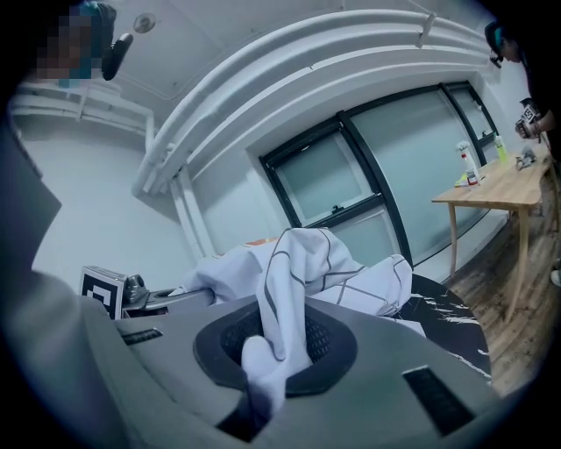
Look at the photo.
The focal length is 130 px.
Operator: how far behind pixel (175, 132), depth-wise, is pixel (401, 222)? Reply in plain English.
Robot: The range offset of pixel (401, 222) beyond pixel (175, 132) is 26.1 cm.
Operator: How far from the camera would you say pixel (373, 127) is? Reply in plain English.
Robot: The camera is separated from pixel (373, 127) by 93.1 cm.
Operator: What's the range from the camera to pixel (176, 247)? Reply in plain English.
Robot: Pixel (176, 247) has a depth from the camera of 116.2 cm.
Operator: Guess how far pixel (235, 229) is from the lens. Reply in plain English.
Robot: The camera sees pixel (235, 229) at a depth of 114.6 cm.
